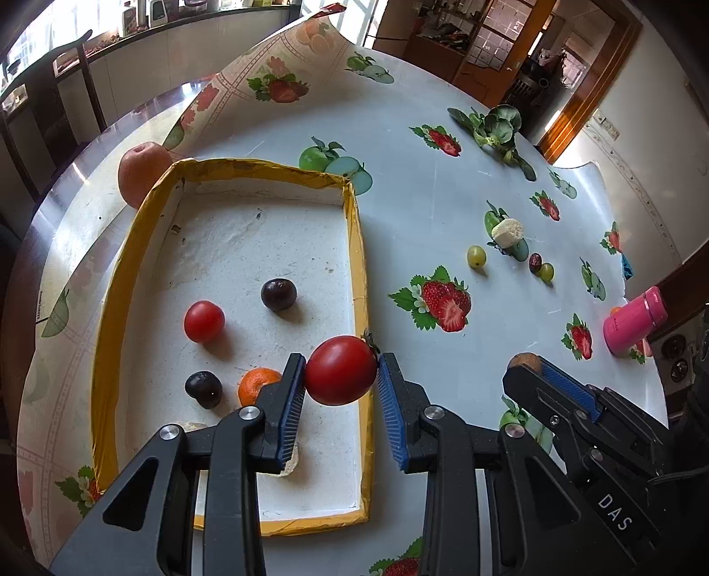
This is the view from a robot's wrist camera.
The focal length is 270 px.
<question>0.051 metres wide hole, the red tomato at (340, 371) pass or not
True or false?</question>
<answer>true</answer>
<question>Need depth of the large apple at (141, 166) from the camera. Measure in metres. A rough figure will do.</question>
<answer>roughly 0.20 metres</answer>
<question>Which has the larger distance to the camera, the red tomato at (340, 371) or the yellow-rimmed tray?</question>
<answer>the yellow-rimmed tray</answer>
